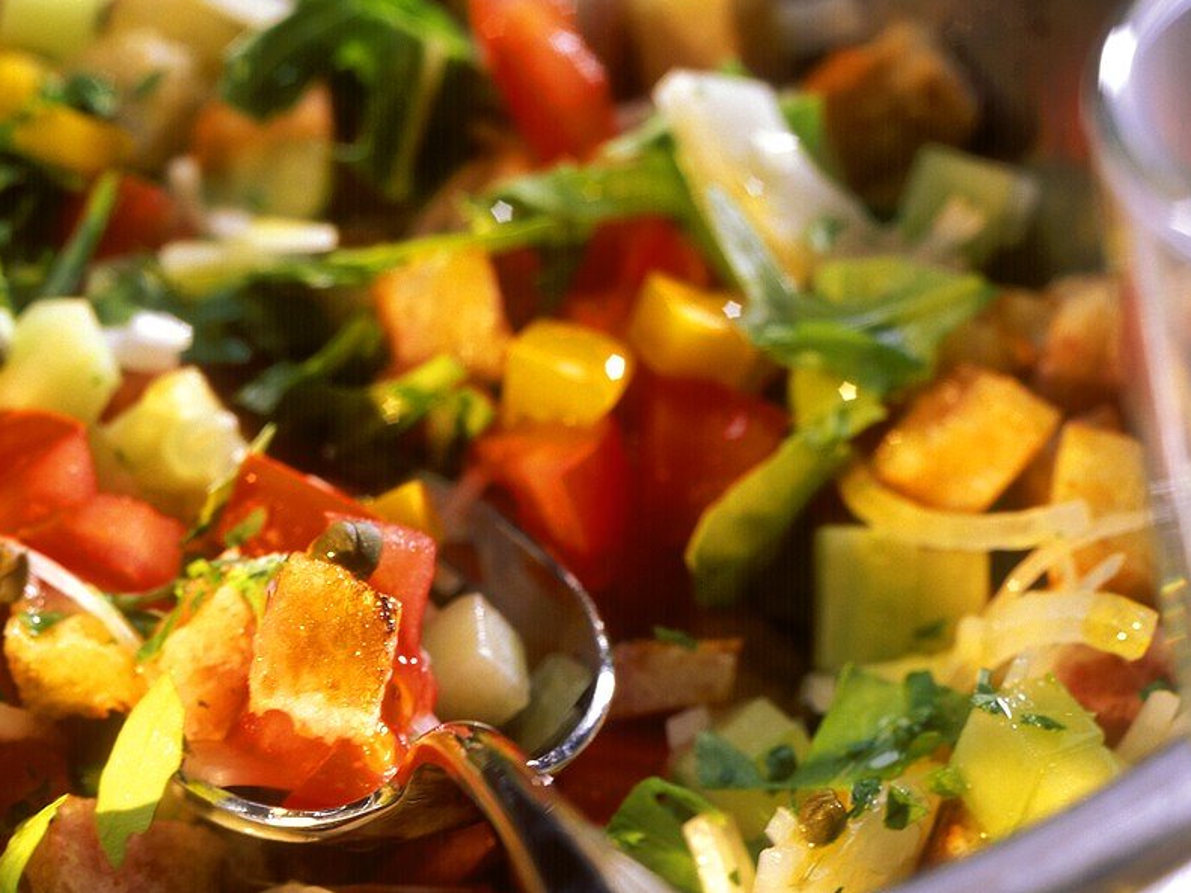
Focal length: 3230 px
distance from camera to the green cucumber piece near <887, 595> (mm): 445
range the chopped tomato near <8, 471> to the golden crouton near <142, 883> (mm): 68
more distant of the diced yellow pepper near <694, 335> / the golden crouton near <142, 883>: diced yellow pepper
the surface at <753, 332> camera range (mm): 458
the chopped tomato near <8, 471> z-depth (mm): 429
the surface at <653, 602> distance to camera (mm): 465
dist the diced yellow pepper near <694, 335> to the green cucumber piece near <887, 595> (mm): 48
